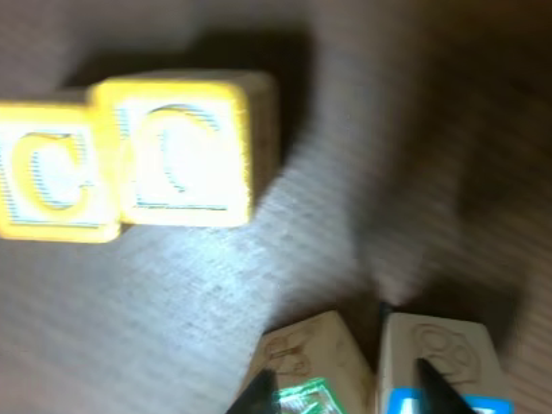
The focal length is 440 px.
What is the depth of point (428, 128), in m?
0.111
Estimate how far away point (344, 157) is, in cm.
11.6
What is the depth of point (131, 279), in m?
0.138
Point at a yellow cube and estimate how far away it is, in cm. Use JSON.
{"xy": [188, 120], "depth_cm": 8.6}
